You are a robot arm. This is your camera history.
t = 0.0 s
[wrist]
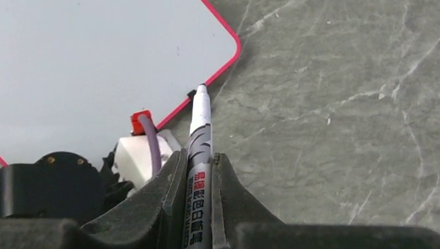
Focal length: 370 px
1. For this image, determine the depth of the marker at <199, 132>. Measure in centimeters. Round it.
15 cm
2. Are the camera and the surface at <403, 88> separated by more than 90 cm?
No
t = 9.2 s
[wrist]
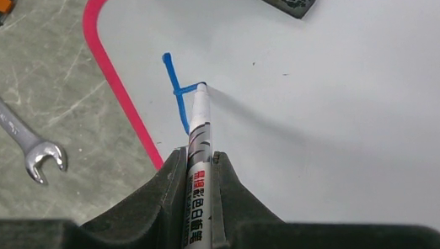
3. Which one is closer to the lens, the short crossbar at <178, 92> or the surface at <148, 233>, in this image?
The surface at <148, 233>
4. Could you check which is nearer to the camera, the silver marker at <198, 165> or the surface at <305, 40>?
The silver marker at <198, 165>
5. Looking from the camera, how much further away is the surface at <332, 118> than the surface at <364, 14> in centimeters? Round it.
4 cm
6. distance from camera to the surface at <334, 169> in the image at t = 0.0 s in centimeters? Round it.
45 cm
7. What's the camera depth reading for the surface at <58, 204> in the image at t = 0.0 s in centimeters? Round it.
25 cm
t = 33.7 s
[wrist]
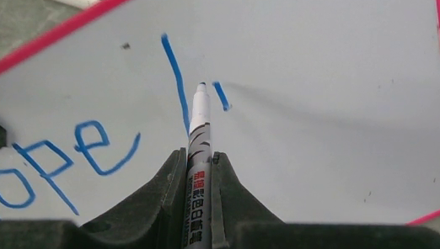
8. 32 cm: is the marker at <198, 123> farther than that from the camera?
No
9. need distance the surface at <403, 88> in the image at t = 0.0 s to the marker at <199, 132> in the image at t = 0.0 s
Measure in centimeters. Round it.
40 cm
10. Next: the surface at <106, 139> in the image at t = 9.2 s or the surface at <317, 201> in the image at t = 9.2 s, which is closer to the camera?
The surface at <317, 201> in the image at t = 9.2 s
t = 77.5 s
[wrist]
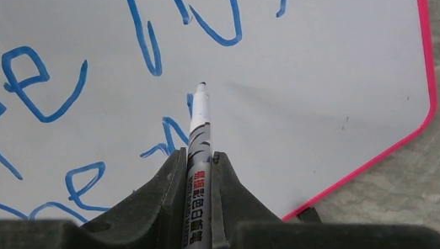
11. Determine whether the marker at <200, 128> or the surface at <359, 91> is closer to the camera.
The marker at <200, 128>
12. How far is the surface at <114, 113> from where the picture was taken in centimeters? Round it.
20 cm
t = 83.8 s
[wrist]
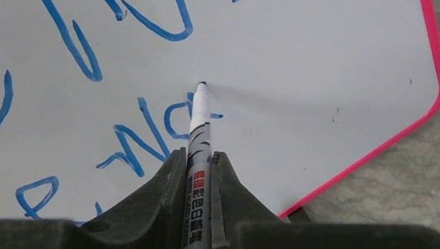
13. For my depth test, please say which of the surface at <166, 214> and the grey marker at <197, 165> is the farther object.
The grey marker at <197, 165>
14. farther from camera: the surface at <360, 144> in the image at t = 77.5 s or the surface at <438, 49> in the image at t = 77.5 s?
The surface at <438, 49> in the image at t = 77.5 s
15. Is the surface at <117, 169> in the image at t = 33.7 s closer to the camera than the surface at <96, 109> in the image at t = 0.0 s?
Yes
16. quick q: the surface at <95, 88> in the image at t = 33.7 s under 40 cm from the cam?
Yes
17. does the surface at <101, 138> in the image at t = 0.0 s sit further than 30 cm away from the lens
Yes
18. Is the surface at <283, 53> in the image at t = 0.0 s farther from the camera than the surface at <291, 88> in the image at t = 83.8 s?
Yes
